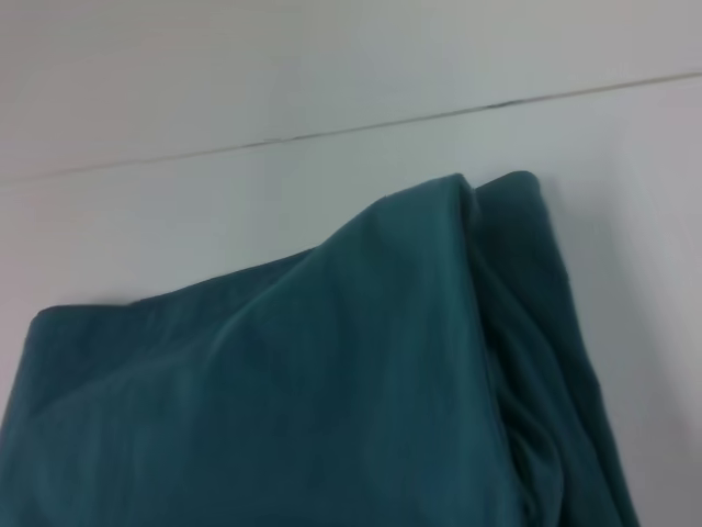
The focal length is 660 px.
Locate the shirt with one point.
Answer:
(285, 405)

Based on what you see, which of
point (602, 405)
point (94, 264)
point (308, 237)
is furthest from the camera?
point (94, 264)

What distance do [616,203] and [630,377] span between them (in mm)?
73

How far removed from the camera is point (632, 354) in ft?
0.786

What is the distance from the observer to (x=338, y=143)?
1.149ft

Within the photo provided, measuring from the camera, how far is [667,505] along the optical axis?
21.3 cm

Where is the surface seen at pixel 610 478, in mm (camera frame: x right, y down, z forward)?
(82, 69, 218)

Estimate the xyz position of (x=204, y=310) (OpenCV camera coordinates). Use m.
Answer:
(-0.073, 0.021, 0.318)

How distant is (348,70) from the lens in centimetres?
37.4

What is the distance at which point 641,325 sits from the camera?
9.57 inches

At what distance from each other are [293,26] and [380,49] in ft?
0.239

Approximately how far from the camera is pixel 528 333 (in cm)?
24.0

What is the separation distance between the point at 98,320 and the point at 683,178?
278 mm

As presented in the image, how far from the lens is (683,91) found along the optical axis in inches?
11.07

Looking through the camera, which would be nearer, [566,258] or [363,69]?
[566,258]

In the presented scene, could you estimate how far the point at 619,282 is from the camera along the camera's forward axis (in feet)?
0.833

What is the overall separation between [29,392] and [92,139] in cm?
18.9
